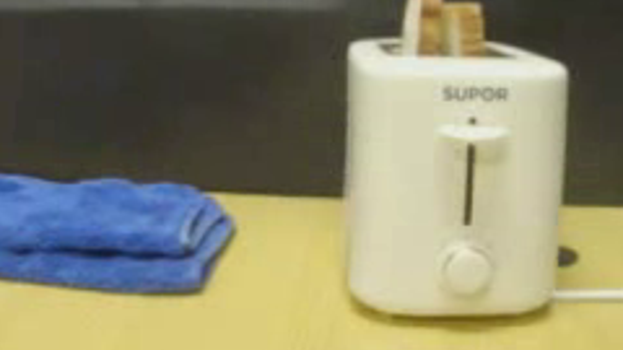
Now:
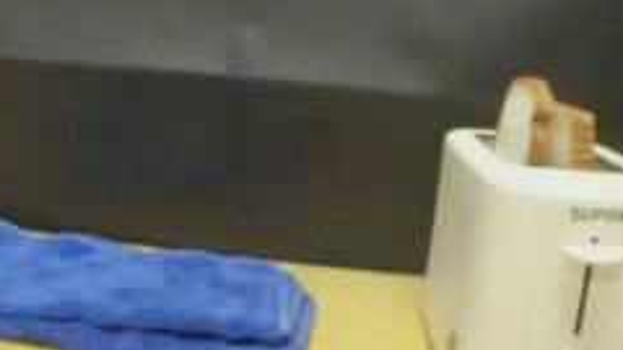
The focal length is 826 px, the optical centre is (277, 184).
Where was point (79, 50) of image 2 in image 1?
[3, 0]
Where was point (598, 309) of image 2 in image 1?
[487, 196]
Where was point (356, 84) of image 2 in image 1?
[263, 5]
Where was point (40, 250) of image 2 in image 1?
out of view
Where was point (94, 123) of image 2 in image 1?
[22, 69]
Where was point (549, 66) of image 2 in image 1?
out of view
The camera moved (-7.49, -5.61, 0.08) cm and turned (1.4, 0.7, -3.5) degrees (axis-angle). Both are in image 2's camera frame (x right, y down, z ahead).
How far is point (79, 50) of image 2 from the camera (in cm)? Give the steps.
Match in image 1: (3, 0)
Lens distortion: too large to triangulate
Depth ≈ 73.9 cm
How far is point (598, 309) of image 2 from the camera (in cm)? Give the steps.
Match in image 1: (487, 196)
Lens distortion: too large to triangulate
Depth ≈ 45.1 cm
